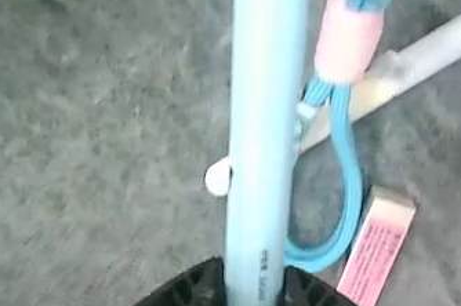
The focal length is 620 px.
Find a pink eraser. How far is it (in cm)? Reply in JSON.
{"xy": [388, 218], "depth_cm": 22.2}
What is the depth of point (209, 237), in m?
0.238
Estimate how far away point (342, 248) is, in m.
0.231
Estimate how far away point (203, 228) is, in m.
0.237
